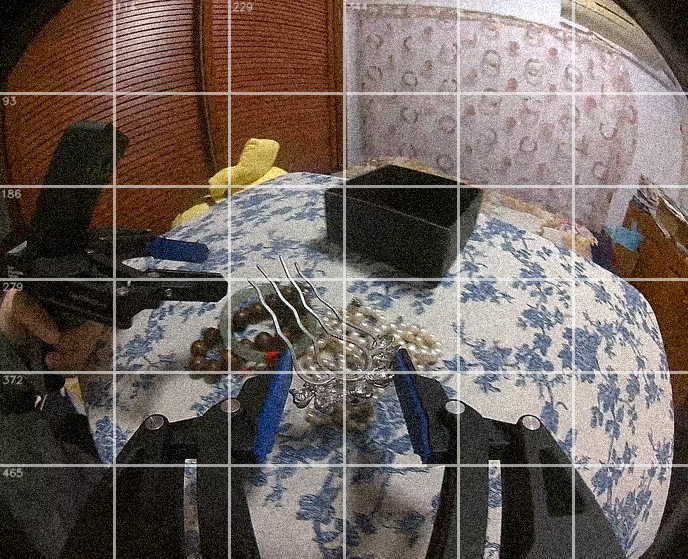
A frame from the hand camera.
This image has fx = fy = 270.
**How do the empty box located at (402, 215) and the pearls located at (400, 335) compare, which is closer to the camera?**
The pearls.

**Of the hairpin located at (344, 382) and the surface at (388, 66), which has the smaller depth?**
The hairpin located at (344, 382).

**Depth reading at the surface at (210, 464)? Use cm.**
Roughly 5.1 cm.

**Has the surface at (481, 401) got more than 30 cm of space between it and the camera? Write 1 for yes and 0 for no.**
0

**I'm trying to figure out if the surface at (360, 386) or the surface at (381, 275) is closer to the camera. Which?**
The surface at (360, 386).

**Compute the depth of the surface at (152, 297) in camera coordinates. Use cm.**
Roughly 11.4 cm.

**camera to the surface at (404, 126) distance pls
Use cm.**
Roughly 183.1 cm.

